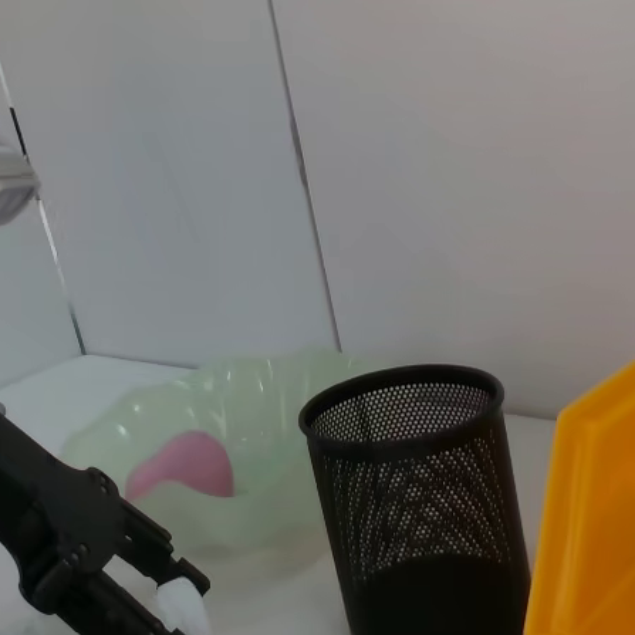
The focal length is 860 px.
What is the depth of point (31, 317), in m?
0.983
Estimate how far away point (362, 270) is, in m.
0.631
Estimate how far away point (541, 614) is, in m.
0.258
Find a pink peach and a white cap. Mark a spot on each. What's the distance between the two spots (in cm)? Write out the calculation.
Pink peach: pixel (182, 463), depth ≈ 49.8 cm
White cap: pixel (185, 610), depth ≈ 34.5 cm
Offset across the image ≈ 3.6 cm
Depth offset = 49.8 − 34.5 = 15.3 cm
Total distance = √(offset across the image² + depth offset²) = √(3.6² + 15.3²) = 15.7 cm
